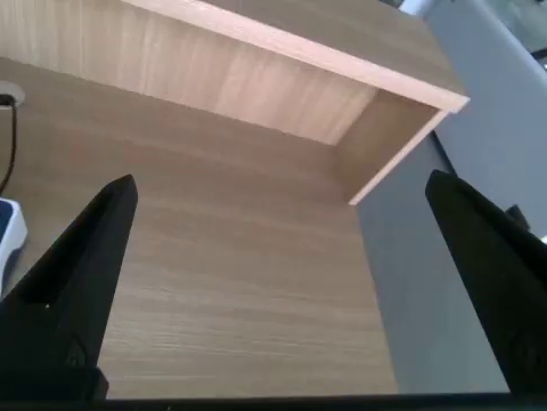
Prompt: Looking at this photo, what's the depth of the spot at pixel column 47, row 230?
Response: about 43.3 cm

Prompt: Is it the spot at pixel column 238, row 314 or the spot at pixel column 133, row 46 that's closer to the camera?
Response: the spot at pixel column 238, row 314

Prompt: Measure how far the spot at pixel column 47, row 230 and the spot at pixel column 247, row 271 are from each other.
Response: about 26.2 cm

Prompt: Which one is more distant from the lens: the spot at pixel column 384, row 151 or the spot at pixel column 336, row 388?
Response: the spot at pixel column 384, row 151

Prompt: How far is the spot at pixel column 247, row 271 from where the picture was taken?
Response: about 52.5 cm

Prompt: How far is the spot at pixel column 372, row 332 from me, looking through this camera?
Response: about 56.0 cm

